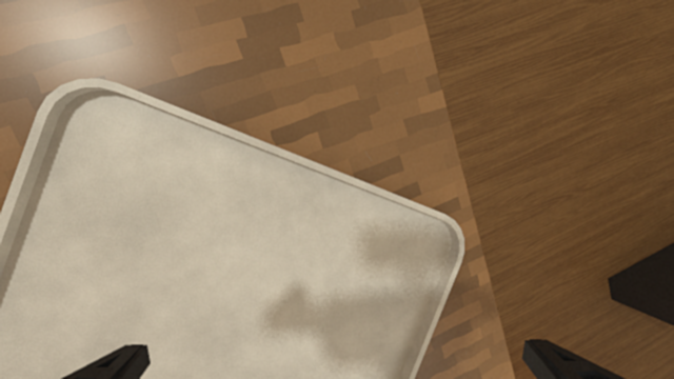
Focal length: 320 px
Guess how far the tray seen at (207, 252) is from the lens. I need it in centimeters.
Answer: 23.5 cm
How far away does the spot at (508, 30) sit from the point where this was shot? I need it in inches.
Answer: 38.1 in
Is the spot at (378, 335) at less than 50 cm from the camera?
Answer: Yes
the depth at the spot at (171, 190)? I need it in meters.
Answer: 0.223 m
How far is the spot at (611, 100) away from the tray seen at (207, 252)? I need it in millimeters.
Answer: 1388 mm
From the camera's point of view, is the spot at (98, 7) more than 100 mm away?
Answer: Yes
